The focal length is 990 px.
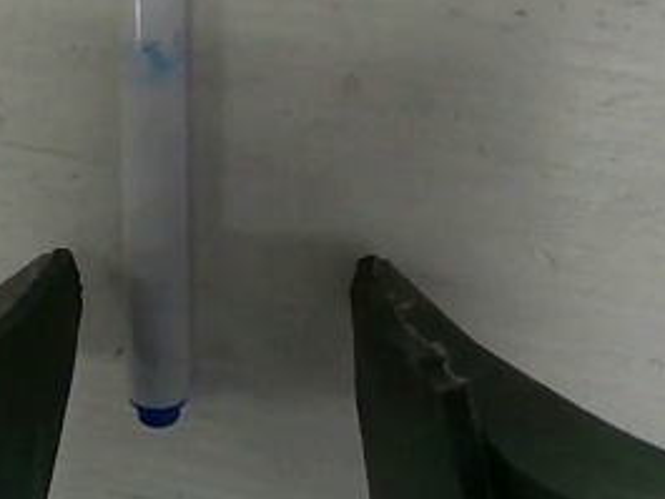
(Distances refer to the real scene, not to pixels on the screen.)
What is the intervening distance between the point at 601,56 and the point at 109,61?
0.224ft

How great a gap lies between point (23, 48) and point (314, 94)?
43 mm

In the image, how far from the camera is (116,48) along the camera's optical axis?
138mm

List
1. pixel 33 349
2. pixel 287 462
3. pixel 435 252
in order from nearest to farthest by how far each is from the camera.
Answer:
pixel 33 349
pixel 435 252
pixel 287 462

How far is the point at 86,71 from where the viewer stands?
140 mm

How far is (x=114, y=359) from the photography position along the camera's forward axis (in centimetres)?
16.2

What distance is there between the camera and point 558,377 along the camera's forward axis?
15.6cm

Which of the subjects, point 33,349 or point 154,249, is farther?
point 154,249

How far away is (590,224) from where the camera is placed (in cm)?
14.4

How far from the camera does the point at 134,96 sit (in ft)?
0.458

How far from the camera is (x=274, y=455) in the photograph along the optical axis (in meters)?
0.168

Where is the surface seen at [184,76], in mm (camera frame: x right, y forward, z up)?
(-21, 138, 25)

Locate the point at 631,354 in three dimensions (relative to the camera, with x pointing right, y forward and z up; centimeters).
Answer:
(4.5, 15.3, -1.6)

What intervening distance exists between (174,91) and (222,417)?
0.188 ft

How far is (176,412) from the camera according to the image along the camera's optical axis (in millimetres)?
164

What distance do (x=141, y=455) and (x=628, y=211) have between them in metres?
0.090

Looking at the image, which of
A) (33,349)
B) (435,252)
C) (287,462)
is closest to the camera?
(33,349)

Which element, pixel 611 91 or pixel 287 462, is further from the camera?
pixel 287 462

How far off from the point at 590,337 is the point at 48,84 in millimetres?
89

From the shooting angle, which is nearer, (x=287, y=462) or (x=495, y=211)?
(x=495, y=211)

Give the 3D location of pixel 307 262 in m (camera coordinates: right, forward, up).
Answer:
(-0.004, 0.150, -0.002)

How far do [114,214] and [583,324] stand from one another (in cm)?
7.3

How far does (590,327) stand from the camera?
15.2 centimetres
